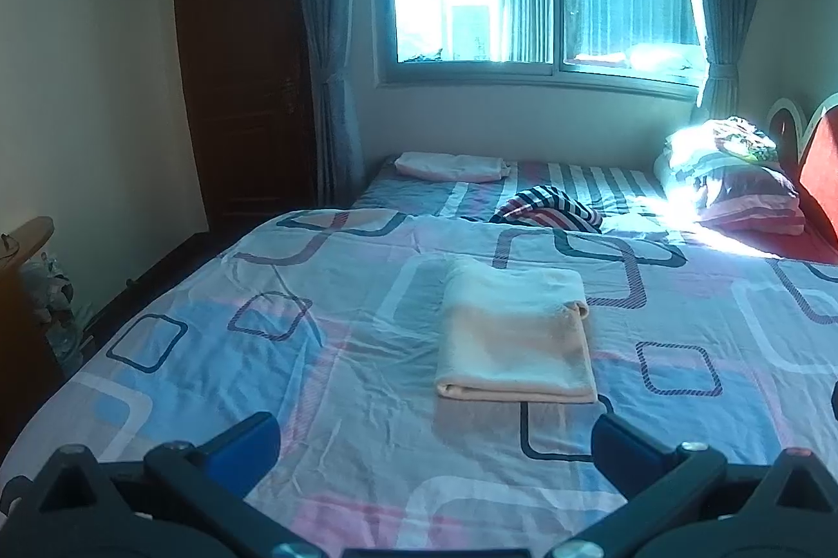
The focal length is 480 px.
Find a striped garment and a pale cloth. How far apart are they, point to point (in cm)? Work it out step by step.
Striped garment: at (544, 205), depth ~ 134.4 cm
Pale cloth: at (512, 327), depth ~ 59.2 cm
Offset across the image ~ 37.9 cm
Depth offset = 134.4 - 59.2 = 75.2 cm
Total distance = sqrt(offset across the image**2 + depth offset**2) = sqrt(37.9**2 + 75.2**2) = 84.2 cm
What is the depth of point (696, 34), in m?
1.89
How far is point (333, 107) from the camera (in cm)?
217.6
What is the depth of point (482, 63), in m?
2.15
